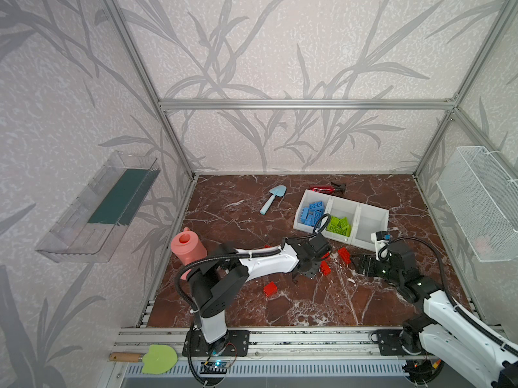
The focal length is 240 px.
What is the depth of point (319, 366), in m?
0.715
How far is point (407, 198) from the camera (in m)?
1.139
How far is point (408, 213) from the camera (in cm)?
107.8
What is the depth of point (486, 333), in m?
0.471
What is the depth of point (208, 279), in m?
0.487
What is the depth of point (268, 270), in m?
0.555
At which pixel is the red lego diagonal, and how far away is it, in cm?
(344, 253), 92.8 cm
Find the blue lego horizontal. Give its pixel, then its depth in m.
(319, 205), 1.043 m
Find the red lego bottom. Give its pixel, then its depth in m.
(270, 289), 0.840 m
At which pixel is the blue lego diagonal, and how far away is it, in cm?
(304, 213), 104.2 cm
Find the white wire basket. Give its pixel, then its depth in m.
(483, 218), 0.815 m
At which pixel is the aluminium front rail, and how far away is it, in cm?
(280, 342), 76.4 cm
